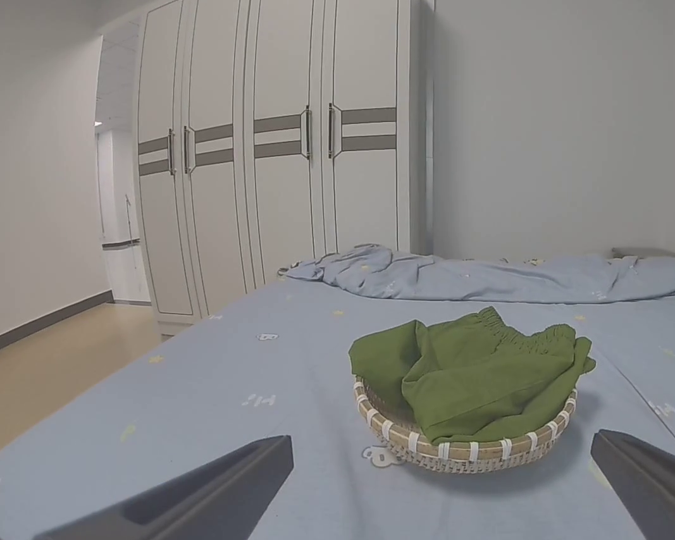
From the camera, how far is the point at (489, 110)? Approximately 160cm.
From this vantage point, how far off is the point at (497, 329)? Approximately 42cm.
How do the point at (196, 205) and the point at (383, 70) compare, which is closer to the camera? The point at (383, 70).
